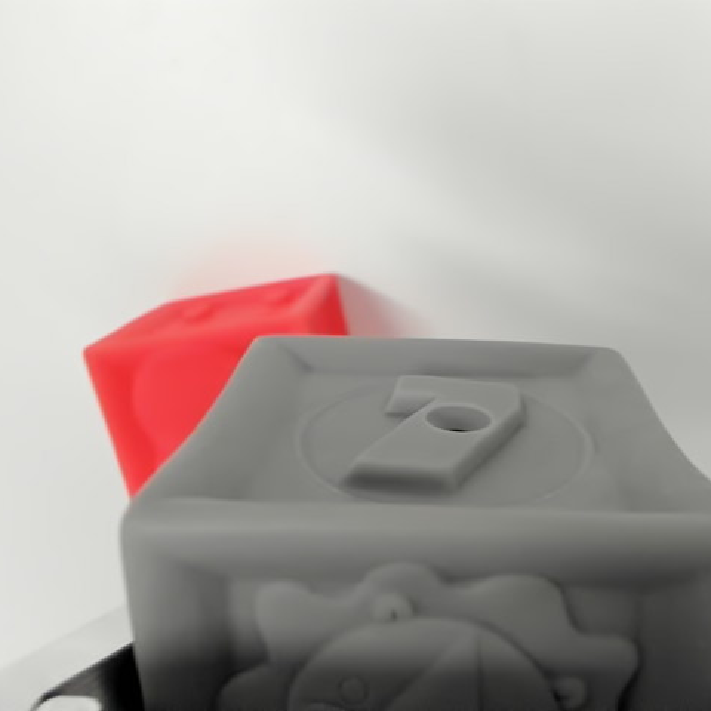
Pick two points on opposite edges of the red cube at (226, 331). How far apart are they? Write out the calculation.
True span ~ 6.6 cm
Opposite edges: (106, 423), (295, 280)
Apparent span = sqrt((295 - 106)**2 + (423 - 280)**2) = 237 px
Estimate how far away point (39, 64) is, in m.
0.21
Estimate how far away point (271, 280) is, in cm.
22.9
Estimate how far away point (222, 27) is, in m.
0.21
